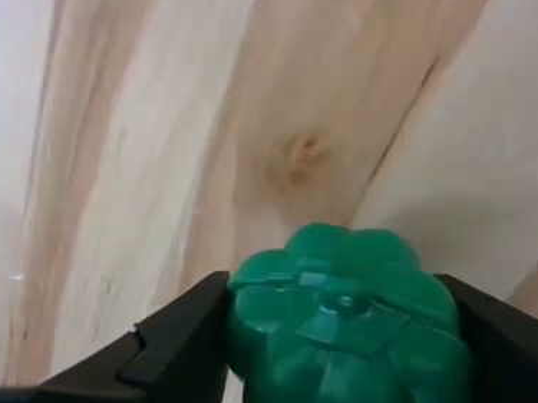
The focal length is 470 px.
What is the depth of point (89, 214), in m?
0.147
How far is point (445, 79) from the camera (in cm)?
11.2
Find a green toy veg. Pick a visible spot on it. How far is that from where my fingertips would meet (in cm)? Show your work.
Where the fingertips would meet: at (331, 293), depth ~ 11.0 cm
Green toy veg: at (352, 360), depth ~ 7.8 cm
Ahead = object depth - fingertip depth = 7.8 - 11.0 = -3.2 cm
Right of the fingertips ~ 0.1 cm
Down from the fingertips ~ 0.6 cm
Distance = sqrt(ahead**2 + right**2 + down**2) = sqrt((-3.2)**2 + 0.1**2 + 0.6**2) = 3.3 cm
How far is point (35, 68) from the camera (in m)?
0.126
